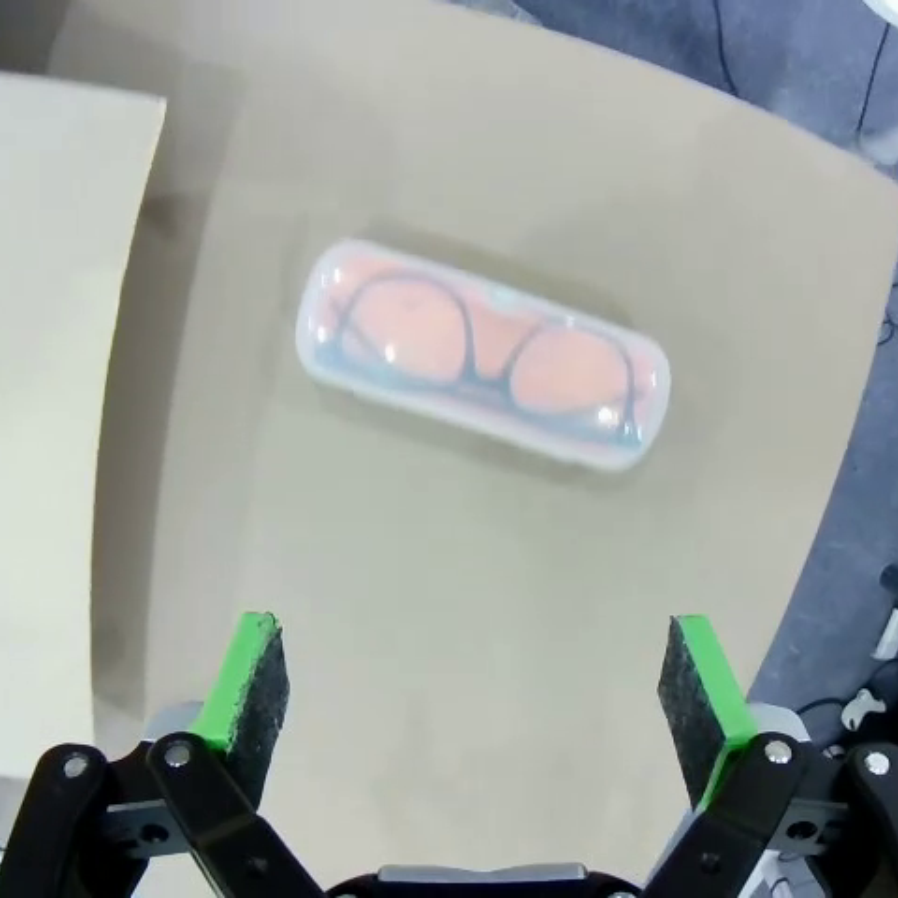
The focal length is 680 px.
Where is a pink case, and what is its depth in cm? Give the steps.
Pixel: (483, 382)
Edge pixels: (301, 298), (664, 414)
Apparent size = √((664 − 301)² + (414 − 298)²) = 381 px
True size ≈ 17.2 cm
Depth = focal length × true size ÷ apparent size = 680 × 17.2 ÷ 381 = 30.7 cm
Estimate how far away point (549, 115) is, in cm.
27.9
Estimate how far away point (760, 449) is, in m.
0.322
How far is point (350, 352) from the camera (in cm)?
29.2
